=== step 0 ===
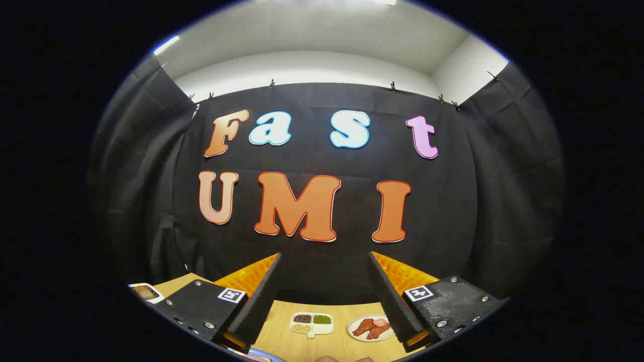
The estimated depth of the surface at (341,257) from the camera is 63cm.
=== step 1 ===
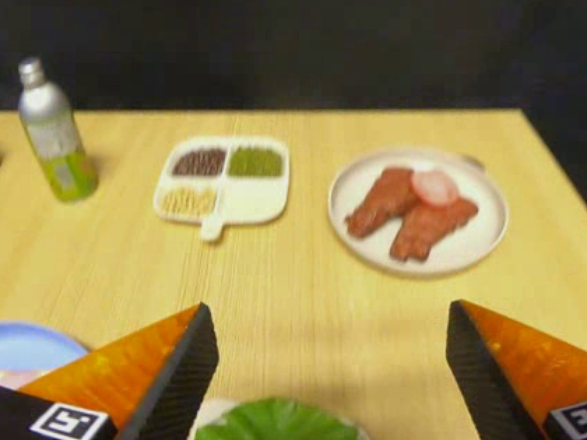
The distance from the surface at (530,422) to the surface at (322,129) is 61cm.
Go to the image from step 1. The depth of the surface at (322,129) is 65cm.
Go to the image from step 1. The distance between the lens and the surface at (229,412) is 33cm.
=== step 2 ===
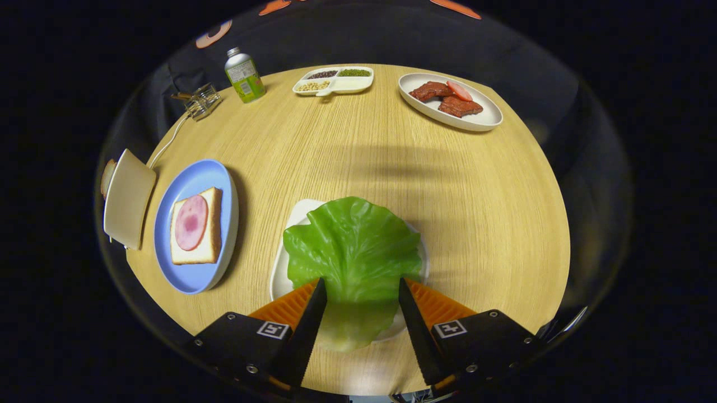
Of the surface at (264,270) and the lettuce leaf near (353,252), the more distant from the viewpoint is the surface at (264,270).
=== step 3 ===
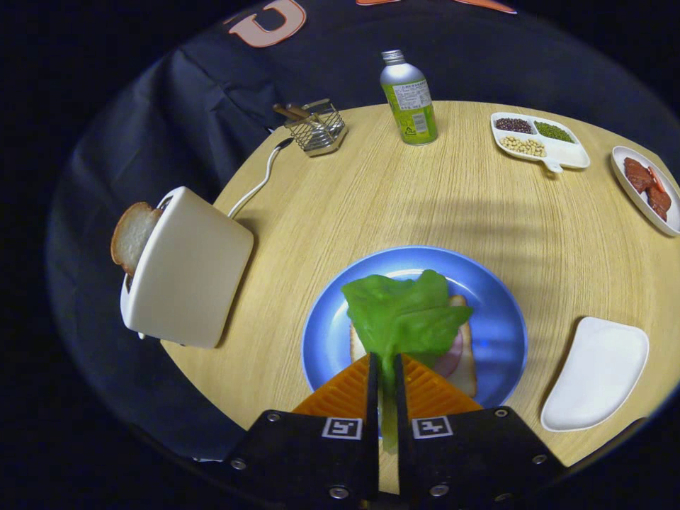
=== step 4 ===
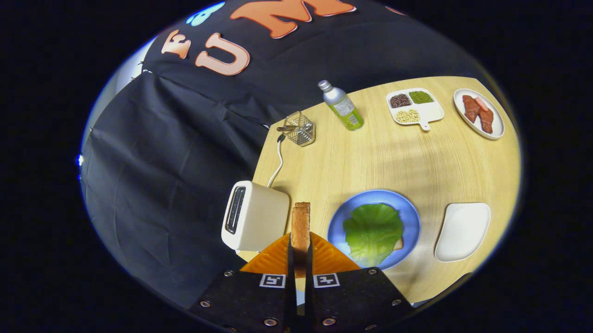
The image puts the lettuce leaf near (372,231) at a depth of 26cm.
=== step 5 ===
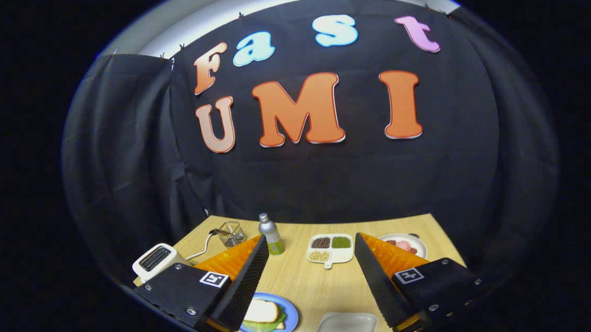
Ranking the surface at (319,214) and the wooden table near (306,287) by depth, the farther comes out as the surface at (319,214).
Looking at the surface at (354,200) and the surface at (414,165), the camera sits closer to the surface at (414,165).
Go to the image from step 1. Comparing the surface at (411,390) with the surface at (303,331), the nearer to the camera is the surface at (411,390).
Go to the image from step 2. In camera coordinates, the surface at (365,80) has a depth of 27cm.
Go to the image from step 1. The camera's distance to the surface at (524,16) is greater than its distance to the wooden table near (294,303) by 11cm.
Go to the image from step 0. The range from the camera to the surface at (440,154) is 67cm.
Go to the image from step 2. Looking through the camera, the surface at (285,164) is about 21cm away.
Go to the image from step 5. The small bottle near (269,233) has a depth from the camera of 52cm.
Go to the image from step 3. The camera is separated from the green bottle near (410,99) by 24cm.
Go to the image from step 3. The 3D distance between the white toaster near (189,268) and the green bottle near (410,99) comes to 39cm.
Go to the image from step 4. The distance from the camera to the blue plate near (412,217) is 23cm.
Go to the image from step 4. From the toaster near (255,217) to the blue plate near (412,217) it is 36cm.
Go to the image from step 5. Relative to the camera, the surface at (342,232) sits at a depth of 62cm.
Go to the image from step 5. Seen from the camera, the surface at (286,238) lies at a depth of 64cm.
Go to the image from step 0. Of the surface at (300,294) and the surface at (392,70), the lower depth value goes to the surface at (300,294).
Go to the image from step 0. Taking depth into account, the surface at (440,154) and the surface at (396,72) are 111cm apart.
